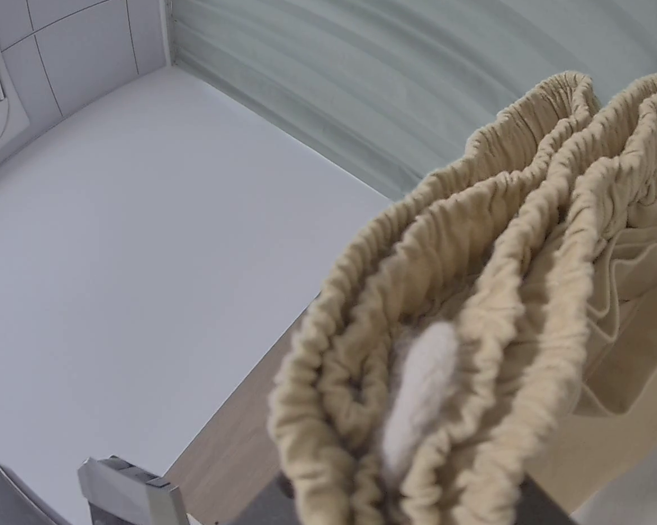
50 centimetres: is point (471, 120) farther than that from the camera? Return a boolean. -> True
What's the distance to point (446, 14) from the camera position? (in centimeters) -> ~70.3 centimetres.
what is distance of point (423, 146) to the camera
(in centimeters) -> ~114.1 centimetres.
